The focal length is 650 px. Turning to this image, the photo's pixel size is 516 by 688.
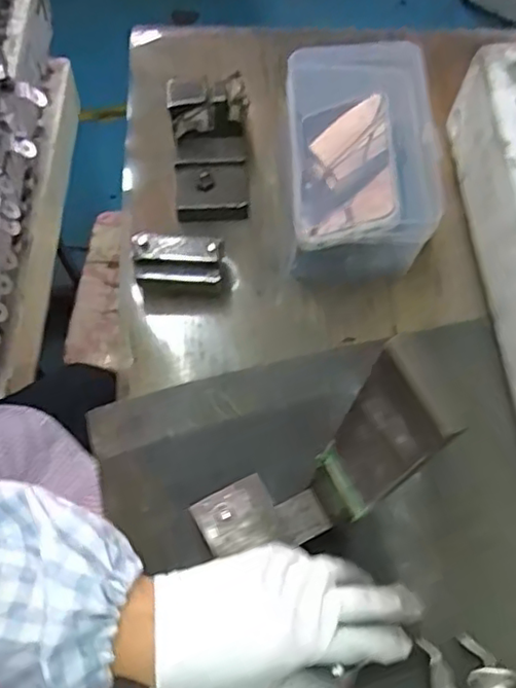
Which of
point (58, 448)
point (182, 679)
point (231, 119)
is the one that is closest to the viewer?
point (182, 679)

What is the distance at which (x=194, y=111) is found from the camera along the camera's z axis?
1.850 ft

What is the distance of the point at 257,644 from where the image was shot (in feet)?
1.12

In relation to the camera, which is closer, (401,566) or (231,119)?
(401,566)

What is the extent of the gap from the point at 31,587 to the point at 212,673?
0.11m

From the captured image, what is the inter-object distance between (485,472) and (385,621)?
17.4cm

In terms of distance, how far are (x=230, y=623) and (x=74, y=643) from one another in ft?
0.28

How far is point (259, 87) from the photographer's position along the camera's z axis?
0.64m

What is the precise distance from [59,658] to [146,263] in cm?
30.5

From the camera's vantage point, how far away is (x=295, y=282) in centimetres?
56.5

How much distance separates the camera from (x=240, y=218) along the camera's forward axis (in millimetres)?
590

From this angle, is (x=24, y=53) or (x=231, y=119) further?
(x=24, y=53)

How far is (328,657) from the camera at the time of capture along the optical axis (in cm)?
35.1

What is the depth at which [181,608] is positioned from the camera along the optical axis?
35.5 cm

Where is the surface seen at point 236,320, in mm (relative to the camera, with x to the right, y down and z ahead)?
(-18, -19, 557)

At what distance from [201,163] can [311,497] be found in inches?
12.45

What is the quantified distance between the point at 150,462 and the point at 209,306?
0.471ft

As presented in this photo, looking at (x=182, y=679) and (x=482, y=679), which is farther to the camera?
(x=482, y=679)

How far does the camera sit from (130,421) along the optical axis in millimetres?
510

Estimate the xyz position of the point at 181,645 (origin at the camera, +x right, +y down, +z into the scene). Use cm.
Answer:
(-4.1, 16.3, 33.8)

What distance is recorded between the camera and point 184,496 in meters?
0.47

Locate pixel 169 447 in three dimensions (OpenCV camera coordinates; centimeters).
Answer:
(-6.9, 8.0, 49.6)

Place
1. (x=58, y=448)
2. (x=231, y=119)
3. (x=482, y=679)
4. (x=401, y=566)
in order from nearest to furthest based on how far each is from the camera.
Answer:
(x=482, y=679)
(x=401, y=566)
(x=231, y=119)
(x=58, y=448)
